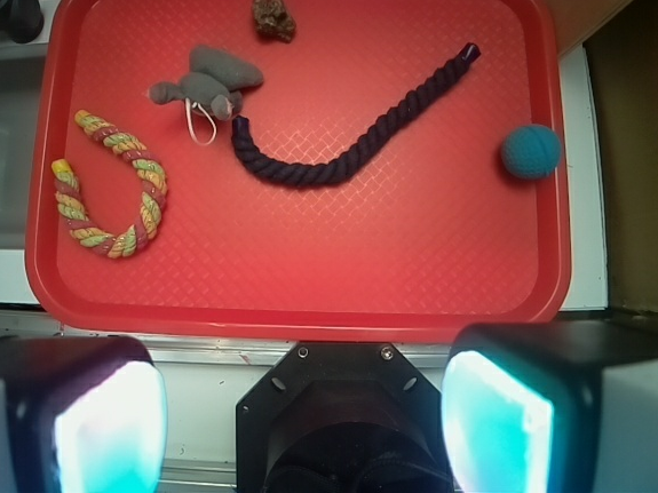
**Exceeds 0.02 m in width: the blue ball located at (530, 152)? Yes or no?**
Yes

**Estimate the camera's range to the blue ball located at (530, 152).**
25 cm or so.

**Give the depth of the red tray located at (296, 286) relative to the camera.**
That's 28 cm.

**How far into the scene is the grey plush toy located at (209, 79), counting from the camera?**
Roughly 26 cm from the viewpoint.

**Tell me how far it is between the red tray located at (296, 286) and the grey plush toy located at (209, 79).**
Approximately 16 cm.

